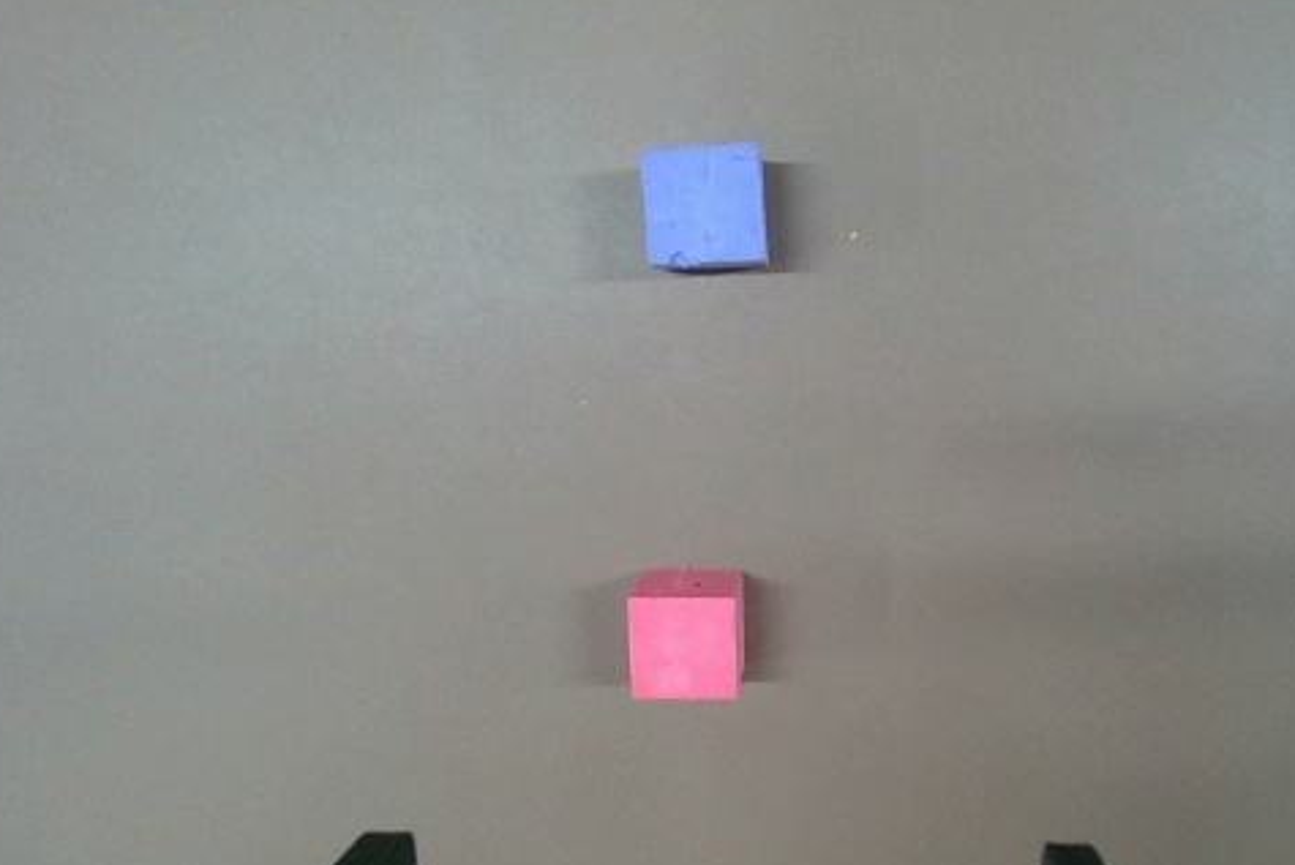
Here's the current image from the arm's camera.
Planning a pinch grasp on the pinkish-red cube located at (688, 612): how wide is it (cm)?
6.2 cm.
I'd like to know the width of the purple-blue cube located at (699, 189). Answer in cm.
6.2 cm.
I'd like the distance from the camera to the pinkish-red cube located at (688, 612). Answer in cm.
58.3 cm.
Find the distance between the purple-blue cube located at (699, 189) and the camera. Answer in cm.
54.3 cm.
